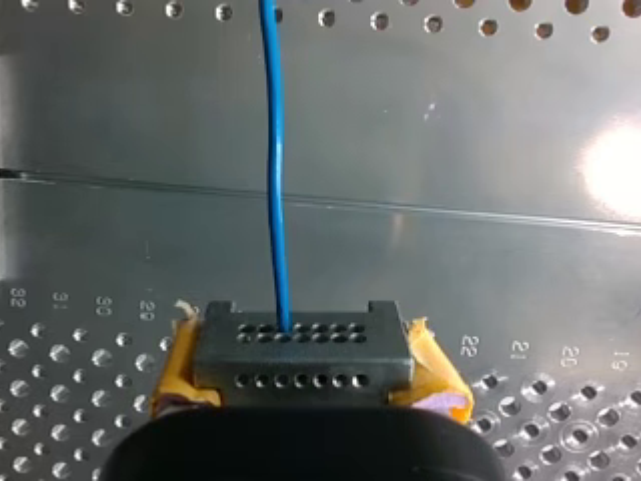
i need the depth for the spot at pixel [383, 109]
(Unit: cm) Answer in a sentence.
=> The z-distance from the camera to the spot at pixel [383, 109] is 23.9 centimeters.
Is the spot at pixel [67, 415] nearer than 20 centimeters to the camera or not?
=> Nope.
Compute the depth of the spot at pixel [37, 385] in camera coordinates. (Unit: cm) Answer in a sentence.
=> The spot at pixel [37, 385] is at a depth of 27.5 centimeters.
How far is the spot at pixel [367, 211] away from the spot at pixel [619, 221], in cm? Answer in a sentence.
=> As the crow flies, the spot at pixel [367, 211] to the spot at pixel [619, 221] is 9.7 centimeters.
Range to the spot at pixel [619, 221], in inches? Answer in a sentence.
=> The camera sees the spot at pixel [619, 221] at a depth of 9.5 inches.
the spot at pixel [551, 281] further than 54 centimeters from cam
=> Nope.
